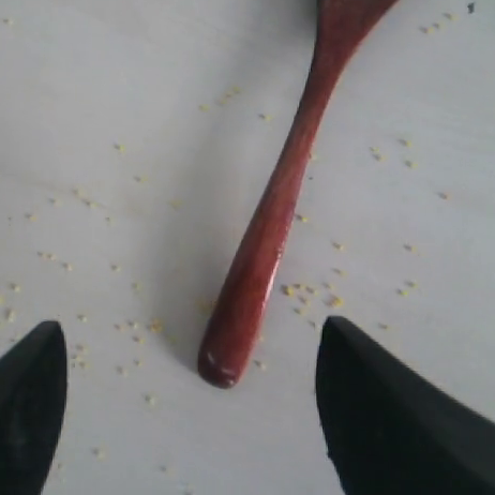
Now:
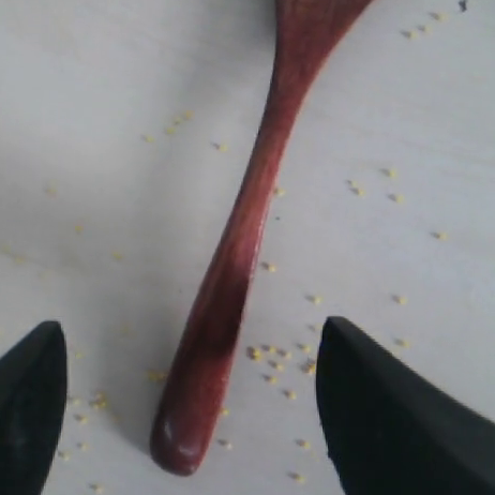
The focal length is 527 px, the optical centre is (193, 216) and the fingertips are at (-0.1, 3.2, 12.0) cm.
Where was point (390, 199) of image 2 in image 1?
[406, 165]
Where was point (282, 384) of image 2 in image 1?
[309, 316]
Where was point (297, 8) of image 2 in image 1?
[335, 3]
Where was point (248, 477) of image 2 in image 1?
[278, 392]
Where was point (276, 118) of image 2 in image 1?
[314, 95]
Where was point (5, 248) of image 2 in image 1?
[80, 194]
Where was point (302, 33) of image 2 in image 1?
[338, 25]
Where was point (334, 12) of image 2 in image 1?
[365, 9]
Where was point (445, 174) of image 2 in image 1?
[453, 145]
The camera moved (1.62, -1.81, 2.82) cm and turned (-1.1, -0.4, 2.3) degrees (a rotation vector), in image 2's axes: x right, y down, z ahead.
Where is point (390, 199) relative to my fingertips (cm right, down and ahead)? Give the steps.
In image 1: (406, 165)
Lens distortion: small
With the camera's turn undone = (406, 165) rotated by (1.1, 0.4, -2.3) degrees = (408, 146)
Disparity in y = 146 − 199 = -53 px
Pixels from centre = 146 − 216 = -70 px
Depth = (focal length × move down − pixels from centre × move ahead) ÷ disparity = (527 × (-1.81) − (-70) × 2.82) ÷ (-53) = (-953.87 − (-197.4)) ÷ (-53) = -756.47 ÷ (-53) = 14.3 cm
Right of the camera = (x − centre x) × depth ÷ focal length = (390 − 193) × 14.3 ÷ 527 = 5.3 cm
Down from the camera = (y − centre y) × depth ÷ focal length = (199 − 216) × 14.3 ÷ 527 = -0.5 cm
Offset = (right, down, depth) − fingertips = (5.3, -0.5, 14.3) − (-0.1, 3.2, 12.0) = (5.4, -3.7, 2.3) cm
Between the fingers? no
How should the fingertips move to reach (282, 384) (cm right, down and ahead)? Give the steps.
In image 1: (309, 316)
Lens distortion: small
With the camera's turn undone = (309, 316) rotated by (1.1, 0.4, -2.3) degrees = (316, 301)
Disparity in y = 301 − 384 = -83 px
Pixels from centre = 301 − 216 = 85 px
Depth = (focal length × move down − pixels from centre × move ahead) ÷ disparity = (527 × (-1.81) − 85 × 2.82) ÷ (-83) = (-953.87 − 239.7) ÷ (-83) = -1193.57 ÷ (-83) = 14.4 cm
Right of the camera = (x − centre x) × depth ÷ focal length = (282 − 193) × 14.4 ÷ 527 = 2.4 cm
Down from the camera = (y − centre y) × depth ÷ focal length = (384 − 216) × 14.4 ÷ 527 = 4.6 cm
Offset = (right, down, depth) − fingertips = (2.4, 4.6, 14.4) − (-0.1, 3.2, 12.0) = (2.5, 1.4, 2.4) cm
Between the fingers? no
